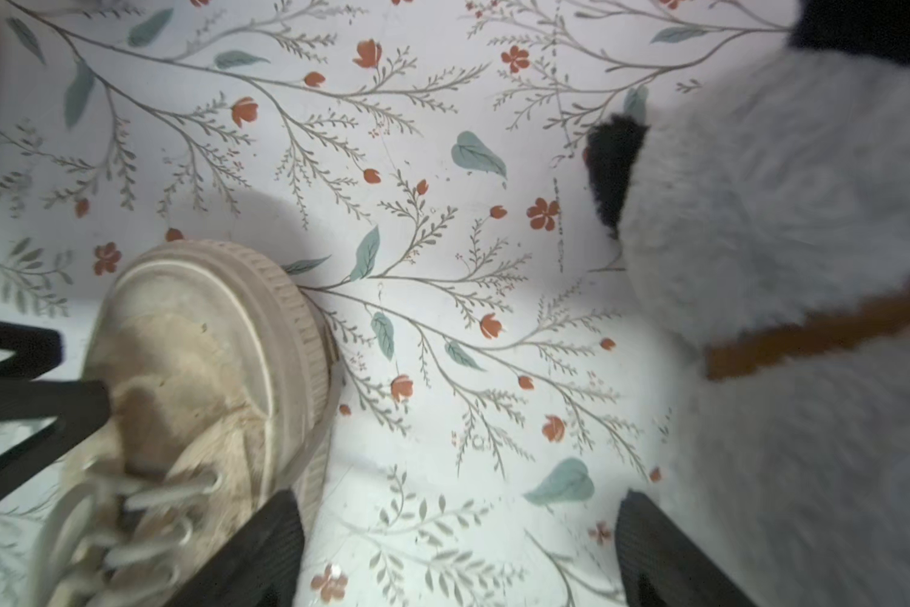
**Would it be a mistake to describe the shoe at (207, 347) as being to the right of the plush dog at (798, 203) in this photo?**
Yes.

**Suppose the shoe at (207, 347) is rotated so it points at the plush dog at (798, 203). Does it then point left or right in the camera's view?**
Right.

